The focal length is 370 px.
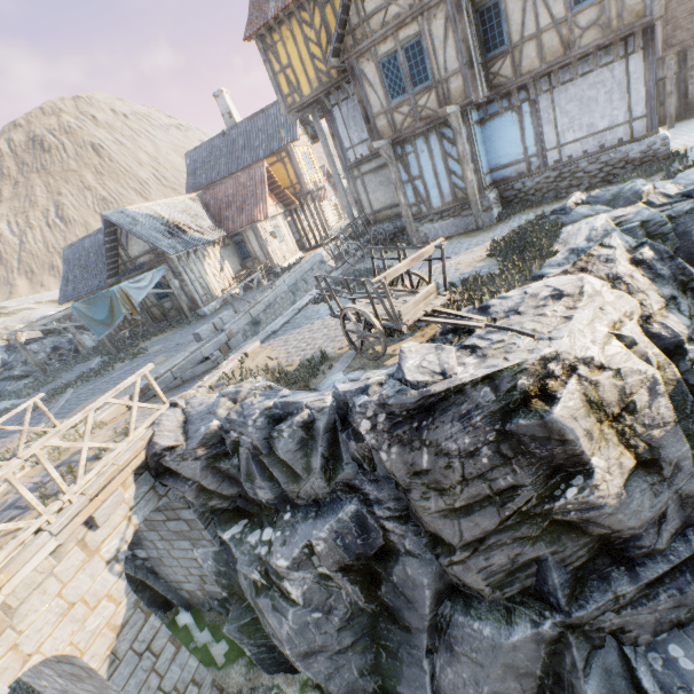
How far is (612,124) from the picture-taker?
39.7ft

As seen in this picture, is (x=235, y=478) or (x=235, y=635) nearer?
(x=235, y=478)

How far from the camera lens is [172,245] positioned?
1867cm

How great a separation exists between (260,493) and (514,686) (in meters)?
5.77

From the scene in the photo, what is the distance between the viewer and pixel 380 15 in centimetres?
1209

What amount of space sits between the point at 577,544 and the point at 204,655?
9886 millimetres

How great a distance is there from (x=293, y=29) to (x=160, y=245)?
36.2ft

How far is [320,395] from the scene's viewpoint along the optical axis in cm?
650

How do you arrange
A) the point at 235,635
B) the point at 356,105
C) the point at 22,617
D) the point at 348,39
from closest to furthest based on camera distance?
the point at 22,617
the point at 235,635
the point at 348,39
the point at 356,105

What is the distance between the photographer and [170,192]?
78.6 meters

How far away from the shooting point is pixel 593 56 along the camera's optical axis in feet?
36.8

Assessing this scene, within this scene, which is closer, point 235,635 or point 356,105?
point 235,635

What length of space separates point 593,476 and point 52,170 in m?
108

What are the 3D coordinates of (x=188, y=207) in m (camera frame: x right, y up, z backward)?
(-9.88, 8.62, -22.75)

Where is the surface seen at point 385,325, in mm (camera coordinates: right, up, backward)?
(682, 375, -6605)

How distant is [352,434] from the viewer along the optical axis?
6.06 m

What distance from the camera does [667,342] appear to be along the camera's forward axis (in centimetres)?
592

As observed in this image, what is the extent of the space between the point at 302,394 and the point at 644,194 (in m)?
9.62

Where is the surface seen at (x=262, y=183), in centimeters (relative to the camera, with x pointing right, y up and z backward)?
(-509, 980, -2213)

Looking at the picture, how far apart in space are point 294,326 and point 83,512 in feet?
22.7

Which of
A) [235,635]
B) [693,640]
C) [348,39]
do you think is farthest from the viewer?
[348,39]

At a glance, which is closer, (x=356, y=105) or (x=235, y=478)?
(x=235, y=478)

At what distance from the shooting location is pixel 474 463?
5.29 m
